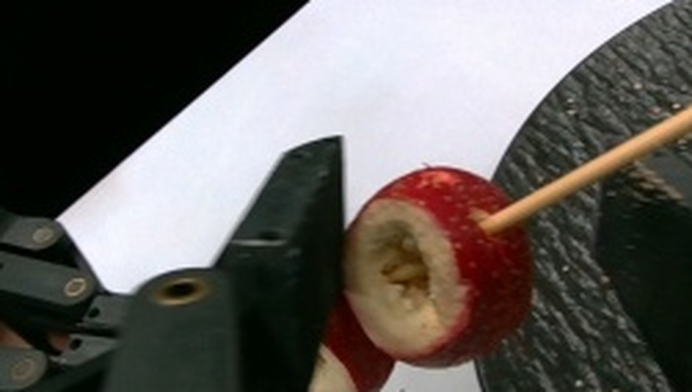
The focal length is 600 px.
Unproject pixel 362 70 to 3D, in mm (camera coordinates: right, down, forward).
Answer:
(11, -77, 362)

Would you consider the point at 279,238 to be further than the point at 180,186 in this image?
No

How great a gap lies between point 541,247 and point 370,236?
0.341 ft

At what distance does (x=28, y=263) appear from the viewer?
0.652ft

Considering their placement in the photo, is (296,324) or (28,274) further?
(28,274)

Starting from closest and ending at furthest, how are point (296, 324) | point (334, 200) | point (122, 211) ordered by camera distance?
point (296, 324) → point (334, 200) → point (122, 211)

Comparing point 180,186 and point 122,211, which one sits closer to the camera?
point 180,186

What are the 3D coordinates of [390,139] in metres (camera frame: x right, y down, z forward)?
(0.023, -0.029, 0.302)

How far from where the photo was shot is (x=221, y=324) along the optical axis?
6.9 centimetres

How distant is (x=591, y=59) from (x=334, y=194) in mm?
152

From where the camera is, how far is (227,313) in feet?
0.23

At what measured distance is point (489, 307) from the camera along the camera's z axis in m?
0.09

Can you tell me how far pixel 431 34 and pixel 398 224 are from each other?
0.880 ft

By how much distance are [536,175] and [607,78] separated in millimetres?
46

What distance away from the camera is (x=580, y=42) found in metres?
0.26

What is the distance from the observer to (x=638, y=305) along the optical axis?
0.285 feet

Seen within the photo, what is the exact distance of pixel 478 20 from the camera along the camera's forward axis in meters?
0.32

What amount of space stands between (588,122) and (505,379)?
0.312 ft

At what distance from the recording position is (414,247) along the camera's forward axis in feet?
0.32

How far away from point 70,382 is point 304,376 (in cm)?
2.7

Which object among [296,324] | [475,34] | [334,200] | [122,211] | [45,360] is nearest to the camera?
[296,324]

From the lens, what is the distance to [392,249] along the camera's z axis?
0.10m

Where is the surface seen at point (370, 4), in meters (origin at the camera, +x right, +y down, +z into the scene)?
(0.018, -0.135, 0.416)
